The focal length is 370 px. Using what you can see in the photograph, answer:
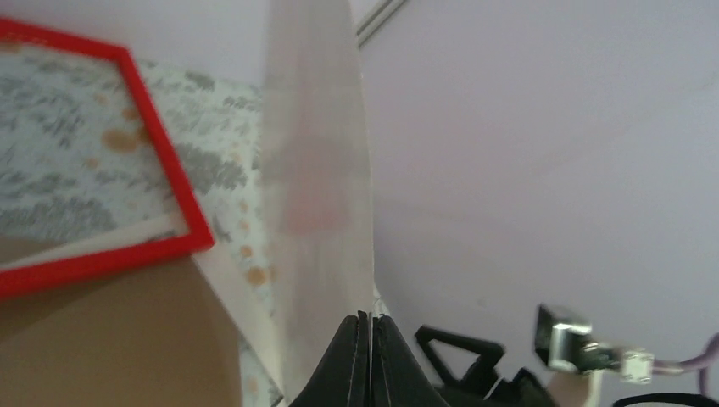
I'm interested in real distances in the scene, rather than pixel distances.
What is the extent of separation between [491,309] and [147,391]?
1.754 feet

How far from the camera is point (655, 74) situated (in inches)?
20.01

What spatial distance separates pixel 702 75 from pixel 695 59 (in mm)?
23

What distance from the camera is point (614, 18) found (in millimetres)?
529

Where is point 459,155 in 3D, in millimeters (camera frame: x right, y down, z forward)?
(178, -85, 666)

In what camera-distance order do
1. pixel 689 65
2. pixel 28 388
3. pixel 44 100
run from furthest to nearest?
pixel 689 65
pixel 44 100
pixel 28 388

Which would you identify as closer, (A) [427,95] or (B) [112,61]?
(B) [112,61]

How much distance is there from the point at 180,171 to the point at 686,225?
0.700 m

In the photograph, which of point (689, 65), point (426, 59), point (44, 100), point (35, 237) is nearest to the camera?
point (35, 237)

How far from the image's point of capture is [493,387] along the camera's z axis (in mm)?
325

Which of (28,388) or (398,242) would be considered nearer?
(28,388)

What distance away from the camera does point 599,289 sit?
1.853ft

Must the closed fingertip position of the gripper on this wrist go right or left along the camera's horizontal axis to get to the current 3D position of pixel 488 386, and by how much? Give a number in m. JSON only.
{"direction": "right", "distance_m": 0.111}

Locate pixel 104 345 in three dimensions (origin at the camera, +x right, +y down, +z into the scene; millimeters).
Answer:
(-249, 139, 352)

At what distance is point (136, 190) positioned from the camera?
461 millimetres

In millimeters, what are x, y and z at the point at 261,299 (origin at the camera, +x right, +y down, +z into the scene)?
(-140, 136, 514)

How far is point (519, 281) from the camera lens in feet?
2.054

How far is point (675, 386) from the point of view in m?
0.522

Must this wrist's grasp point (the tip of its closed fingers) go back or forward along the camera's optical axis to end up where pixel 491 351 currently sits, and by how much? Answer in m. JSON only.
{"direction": "forward", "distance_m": 0.225}

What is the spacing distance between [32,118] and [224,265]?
0.899ft

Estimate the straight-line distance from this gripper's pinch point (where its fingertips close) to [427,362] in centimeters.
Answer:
27.0

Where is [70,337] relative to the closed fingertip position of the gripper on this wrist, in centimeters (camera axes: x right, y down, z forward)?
(-27.1, 9.0, 24.2)

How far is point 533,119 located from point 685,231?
261 millimetres

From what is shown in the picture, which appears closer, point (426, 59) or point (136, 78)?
point (136, 78)

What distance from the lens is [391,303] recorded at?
0.743 m

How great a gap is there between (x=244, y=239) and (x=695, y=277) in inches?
25.14

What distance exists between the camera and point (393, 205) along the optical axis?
0.741 m
